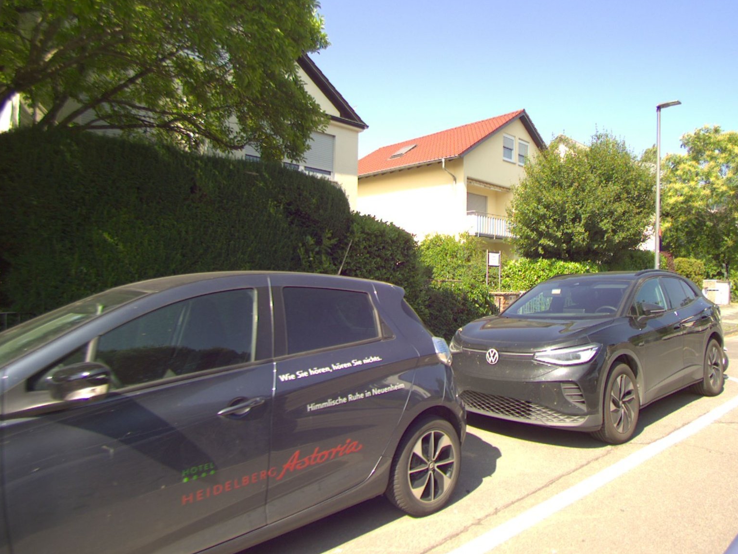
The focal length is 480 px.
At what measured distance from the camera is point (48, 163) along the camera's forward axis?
5.81 meters

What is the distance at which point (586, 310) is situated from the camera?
4937 millimetres

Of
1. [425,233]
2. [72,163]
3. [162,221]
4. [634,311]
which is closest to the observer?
[634,311]

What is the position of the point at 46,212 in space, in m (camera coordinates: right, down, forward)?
(-3.84, -0.73, 5.87)

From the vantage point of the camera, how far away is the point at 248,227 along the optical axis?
7267 mm

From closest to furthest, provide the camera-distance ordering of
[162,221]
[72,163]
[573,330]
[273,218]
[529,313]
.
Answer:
1. [573,330]
2. [529,313]
3. [72,163]
4. [162,221]
5. [273,218]

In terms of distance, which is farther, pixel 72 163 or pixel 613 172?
pixel 613 172

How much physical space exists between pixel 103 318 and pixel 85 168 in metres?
4.80

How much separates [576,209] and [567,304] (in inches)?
428

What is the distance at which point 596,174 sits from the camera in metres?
16.0

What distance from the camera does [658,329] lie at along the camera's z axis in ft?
15.9

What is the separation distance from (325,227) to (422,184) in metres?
16.5

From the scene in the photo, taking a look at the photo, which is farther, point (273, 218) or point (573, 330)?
point (273, 218)

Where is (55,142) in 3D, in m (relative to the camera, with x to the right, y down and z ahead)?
(-3.77, -1.56, 5.93)

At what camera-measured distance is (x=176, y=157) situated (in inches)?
266

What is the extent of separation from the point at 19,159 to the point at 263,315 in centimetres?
490

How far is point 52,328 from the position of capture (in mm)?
2143

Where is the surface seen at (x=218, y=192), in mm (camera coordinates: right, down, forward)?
(-2174, -1178, 7024)

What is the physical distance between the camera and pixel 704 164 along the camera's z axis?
29.2 meters

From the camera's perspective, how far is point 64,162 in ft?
19.5

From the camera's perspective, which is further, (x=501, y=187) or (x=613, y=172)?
(x=501, y=187)

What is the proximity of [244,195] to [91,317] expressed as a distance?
5.39m

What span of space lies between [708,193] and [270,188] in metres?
27.3
